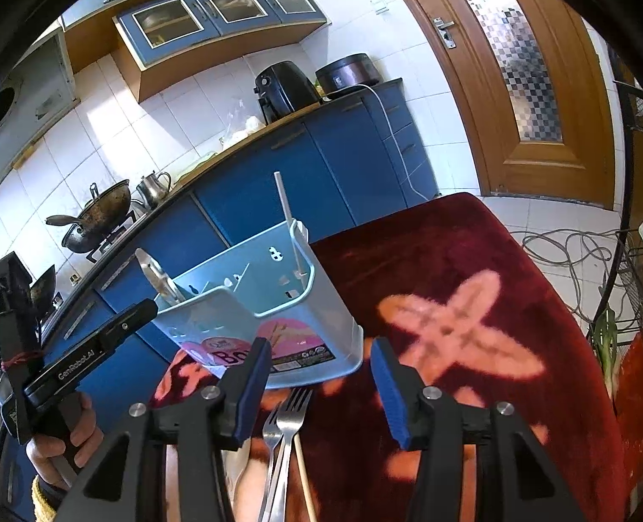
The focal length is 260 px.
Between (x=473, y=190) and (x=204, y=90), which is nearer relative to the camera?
(x=204, y=90)

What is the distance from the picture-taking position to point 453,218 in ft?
1.124

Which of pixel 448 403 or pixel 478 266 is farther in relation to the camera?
pixel 478 266

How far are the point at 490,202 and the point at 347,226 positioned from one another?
901 mm

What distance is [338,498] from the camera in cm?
12.8

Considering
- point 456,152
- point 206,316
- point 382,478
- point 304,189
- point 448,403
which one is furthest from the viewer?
point 456,152

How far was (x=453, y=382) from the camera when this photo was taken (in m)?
0.168

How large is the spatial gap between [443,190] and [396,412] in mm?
1675

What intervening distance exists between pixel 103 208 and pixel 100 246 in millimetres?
185

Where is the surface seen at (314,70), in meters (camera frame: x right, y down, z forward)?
(-0.041, -1.272, 1.387)

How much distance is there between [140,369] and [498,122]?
1.788m

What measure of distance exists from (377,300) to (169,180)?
39.14 inches

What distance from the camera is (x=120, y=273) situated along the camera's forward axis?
53.3 cm

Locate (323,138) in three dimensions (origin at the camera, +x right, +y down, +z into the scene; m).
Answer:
(0.007, -0.460, 0.898)

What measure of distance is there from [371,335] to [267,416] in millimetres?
136

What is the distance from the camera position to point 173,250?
62.5 centimetres

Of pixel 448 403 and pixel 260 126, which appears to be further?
pixel 260 126

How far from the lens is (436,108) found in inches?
44.92

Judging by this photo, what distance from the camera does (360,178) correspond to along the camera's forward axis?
104.1 centimetres

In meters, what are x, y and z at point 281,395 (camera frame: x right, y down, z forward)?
(-0.042, 0.140, 0.242)

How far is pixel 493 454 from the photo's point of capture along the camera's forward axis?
0.046 metres

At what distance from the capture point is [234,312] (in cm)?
19.1

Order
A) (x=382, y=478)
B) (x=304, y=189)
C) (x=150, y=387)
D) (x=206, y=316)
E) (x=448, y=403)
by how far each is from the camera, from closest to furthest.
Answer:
(x=448, y=403)
(x=382, y=478)
(x=206, y=316)
(x=150, y=387)
(x=304, y=189)
